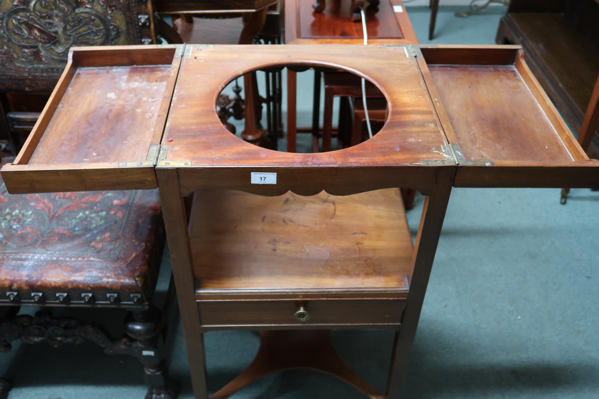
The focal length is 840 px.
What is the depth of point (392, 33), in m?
1.604
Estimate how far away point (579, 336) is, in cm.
158.0
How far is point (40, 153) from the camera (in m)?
1.131
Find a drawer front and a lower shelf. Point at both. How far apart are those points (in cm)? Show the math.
Drawer front: pixel (311, 306), depth ≈ 123.9 cm
Lower shelf: pixel (299, 243), depth ≈ 129.5 cm
Gap in the image plane ≈ 9.3 cm
Depth gap = 129.5 − 123.9 = 5.6 cm
Total distance = √(gap in the image plane² + depth gap²) = √(9.3² + 5.6²) = 10.9 cm
